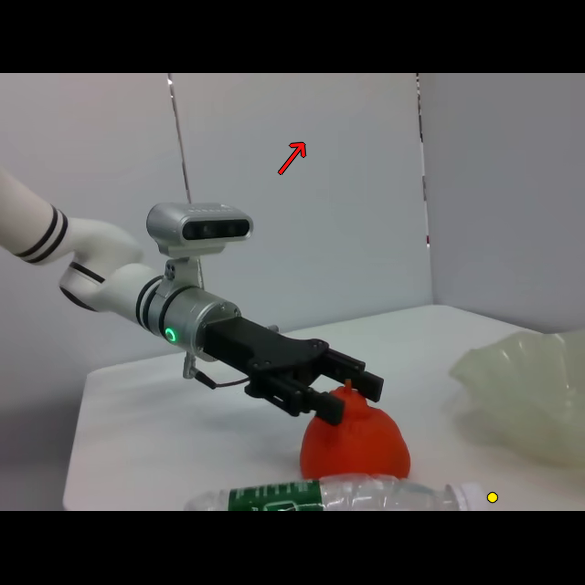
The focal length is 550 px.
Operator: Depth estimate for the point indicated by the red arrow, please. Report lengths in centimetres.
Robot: Looks like 88.1 centimeters.
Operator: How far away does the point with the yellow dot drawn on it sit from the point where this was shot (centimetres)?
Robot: Estimated at 39.4 centimeters.
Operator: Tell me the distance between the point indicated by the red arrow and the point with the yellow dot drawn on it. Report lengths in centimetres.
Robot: Roughly 63.2 centimeters.
